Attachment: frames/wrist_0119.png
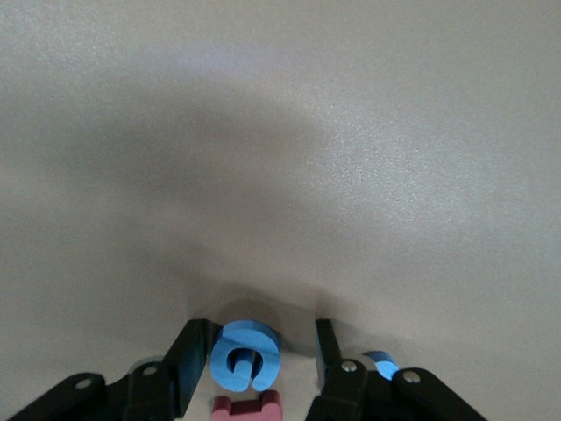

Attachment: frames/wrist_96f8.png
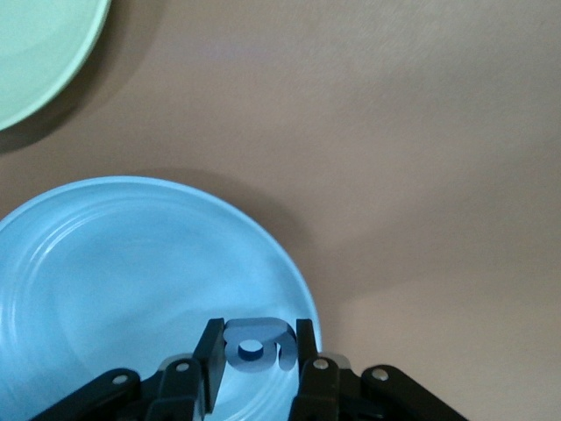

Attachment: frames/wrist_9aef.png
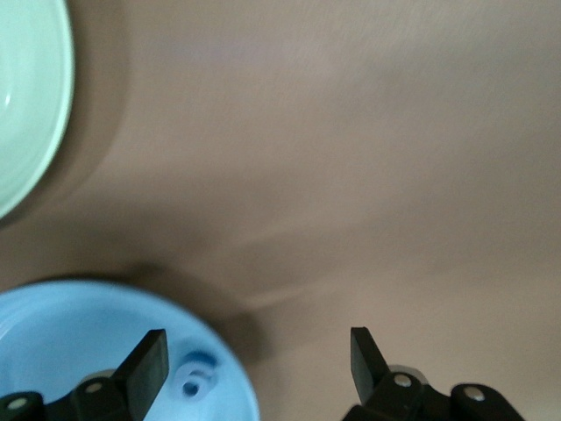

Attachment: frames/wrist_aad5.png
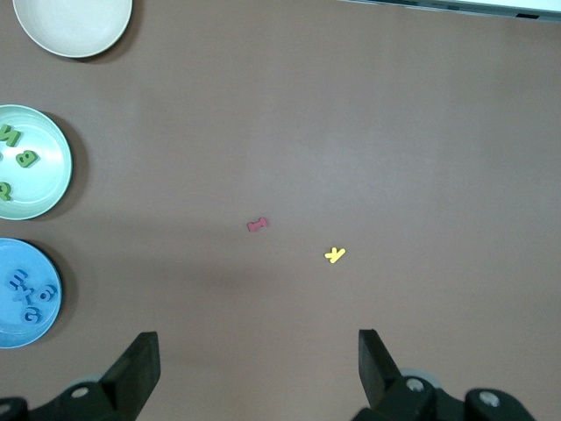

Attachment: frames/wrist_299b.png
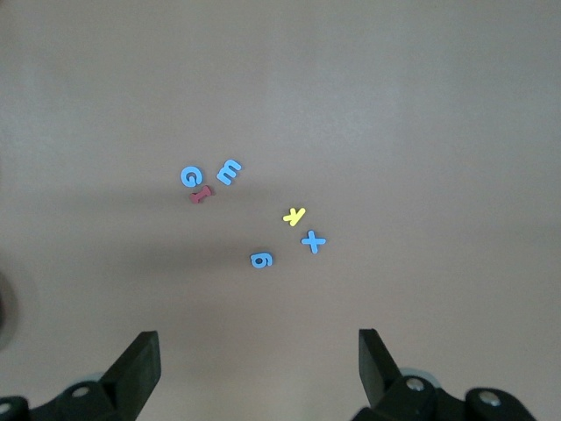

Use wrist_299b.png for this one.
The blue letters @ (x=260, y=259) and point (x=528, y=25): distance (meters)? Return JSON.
{"answer_m": 0.528}
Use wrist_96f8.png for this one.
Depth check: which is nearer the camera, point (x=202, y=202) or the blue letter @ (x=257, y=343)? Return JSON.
{"answer": "blue letter @ (x=257, y=343)"}
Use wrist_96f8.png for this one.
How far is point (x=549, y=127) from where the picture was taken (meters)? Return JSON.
{"answer_m": 0.194}
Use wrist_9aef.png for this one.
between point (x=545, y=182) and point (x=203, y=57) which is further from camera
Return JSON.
{"answer": "point (x=545, y=182)"}
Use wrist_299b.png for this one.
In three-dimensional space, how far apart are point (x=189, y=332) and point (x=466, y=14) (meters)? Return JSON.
{"answer_m": 0.651}
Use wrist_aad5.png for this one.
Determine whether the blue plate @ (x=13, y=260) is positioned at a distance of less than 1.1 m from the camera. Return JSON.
{"answer": true}
